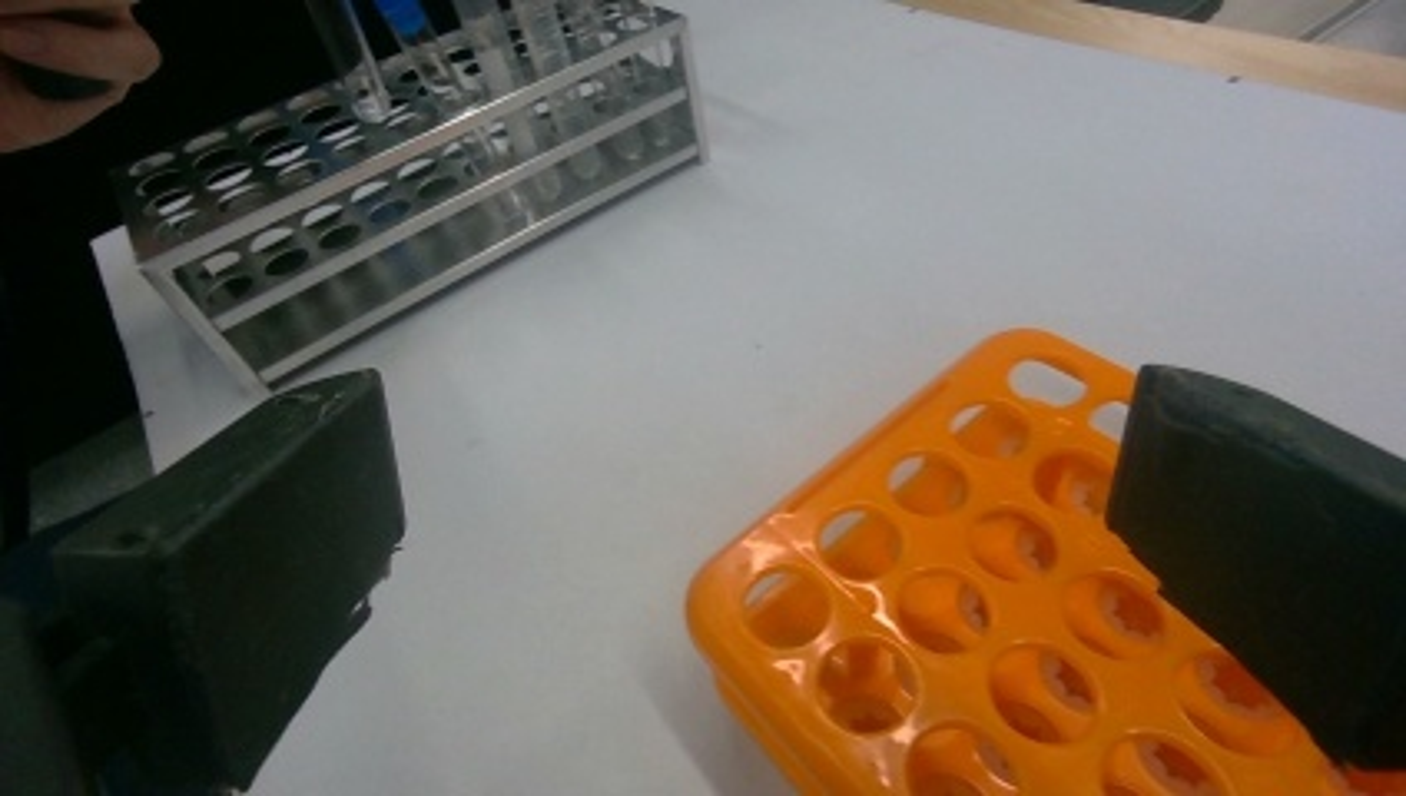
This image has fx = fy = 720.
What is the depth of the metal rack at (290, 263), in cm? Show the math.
Real size ≈ 24.1 cm
Edges: (161, 292), (696, 73)
Size in the image = √((696 - 161)² + (292 - 73)²) = 578 px
Depth = focal length · real size / size in the image = 720 · 24.1 / 578 = 30.0 cm
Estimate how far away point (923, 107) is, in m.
0.382
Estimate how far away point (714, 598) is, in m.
0.155
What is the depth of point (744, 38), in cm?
48.2
